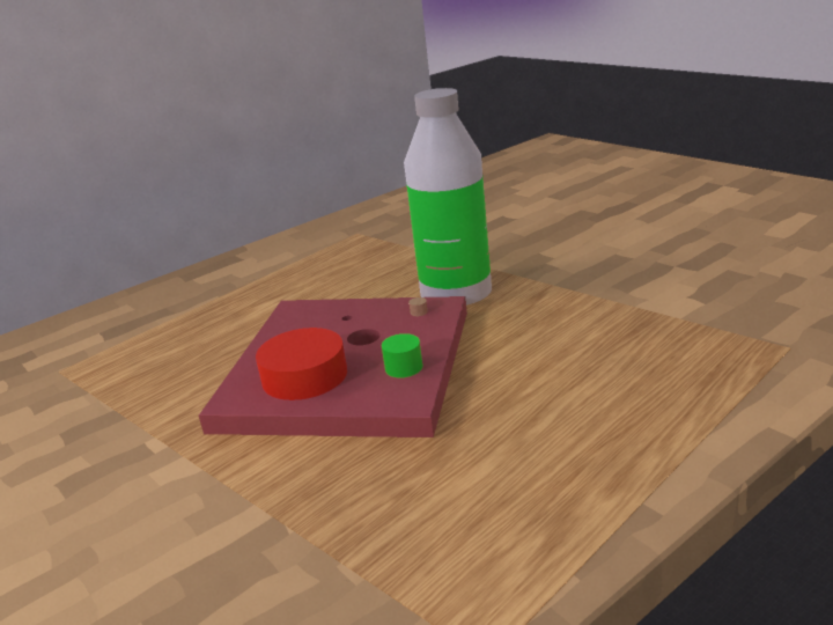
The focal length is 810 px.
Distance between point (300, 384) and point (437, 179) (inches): 7.1
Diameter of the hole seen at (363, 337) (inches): 0.9
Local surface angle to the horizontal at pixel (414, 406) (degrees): 0
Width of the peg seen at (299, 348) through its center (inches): 2.2
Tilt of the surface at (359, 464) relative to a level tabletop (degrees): 0
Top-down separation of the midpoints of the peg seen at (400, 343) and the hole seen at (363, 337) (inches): 2.1
